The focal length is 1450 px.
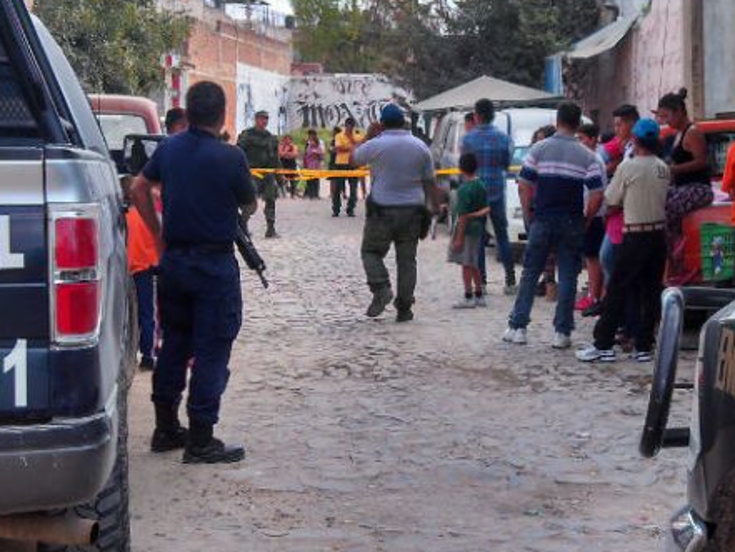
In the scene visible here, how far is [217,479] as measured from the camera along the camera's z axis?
22.8ft

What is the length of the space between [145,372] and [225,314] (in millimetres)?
3258

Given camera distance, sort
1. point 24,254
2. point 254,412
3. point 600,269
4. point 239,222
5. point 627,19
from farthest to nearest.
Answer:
point 627,19, point 600,269, point 254,412, point 239,222, point 24,254

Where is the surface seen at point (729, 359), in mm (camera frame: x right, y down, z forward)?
(684, 158, 2738)

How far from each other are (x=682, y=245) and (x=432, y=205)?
253 centimetres

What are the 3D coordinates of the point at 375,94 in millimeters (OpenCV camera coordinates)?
(250, -5466, 43665)

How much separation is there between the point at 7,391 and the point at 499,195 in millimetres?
10462

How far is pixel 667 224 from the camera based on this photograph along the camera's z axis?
418 inches

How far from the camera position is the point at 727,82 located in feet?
66.9

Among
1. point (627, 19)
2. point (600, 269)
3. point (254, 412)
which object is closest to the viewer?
point (254, 412)

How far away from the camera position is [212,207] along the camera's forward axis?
683 centimetres

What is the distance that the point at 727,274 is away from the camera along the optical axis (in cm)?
987

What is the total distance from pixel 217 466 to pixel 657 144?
14.4 ft

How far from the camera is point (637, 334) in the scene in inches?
413

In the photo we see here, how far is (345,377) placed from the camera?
9731mm

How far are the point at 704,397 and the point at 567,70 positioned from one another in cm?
2786

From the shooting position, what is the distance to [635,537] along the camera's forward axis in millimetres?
5965

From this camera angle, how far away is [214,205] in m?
6.84

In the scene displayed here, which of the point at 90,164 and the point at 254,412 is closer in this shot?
the point at 90,164

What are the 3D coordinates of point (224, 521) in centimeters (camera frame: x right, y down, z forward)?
(-62, 106, 623)

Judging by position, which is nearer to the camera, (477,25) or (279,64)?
(477,25)

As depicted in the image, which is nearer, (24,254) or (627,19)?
(24,254)

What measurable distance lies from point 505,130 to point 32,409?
50.0ft
